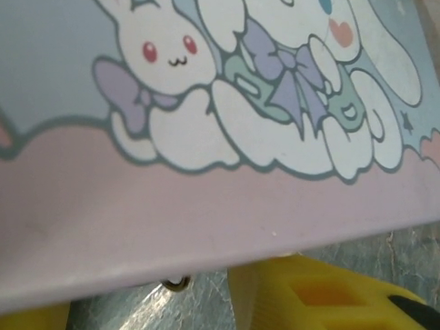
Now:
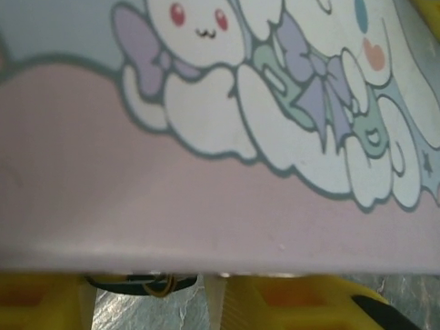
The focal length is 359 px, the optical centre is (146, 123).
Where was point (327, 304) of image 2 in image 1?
on the gripper
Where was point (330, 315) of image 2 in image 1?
on the gripper
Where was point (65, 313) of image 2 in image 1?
on the gripper
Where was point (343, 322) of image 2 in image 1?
on the gripper
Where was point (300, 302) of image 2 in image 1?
on the gripper
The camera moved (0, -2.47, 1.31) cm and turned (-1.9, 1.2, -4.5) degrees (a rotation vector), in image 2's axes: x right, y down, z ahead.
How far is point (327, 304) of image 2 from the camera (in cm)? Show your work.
Match in image 1: it moves with the camera, so can't triangulate
Depth ≈ 6.1 cm
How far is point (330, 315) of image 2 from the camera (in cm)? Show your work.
Match in image 1: it moves with the camera, so can't triangulate
Depth ≈ 5.8 cm
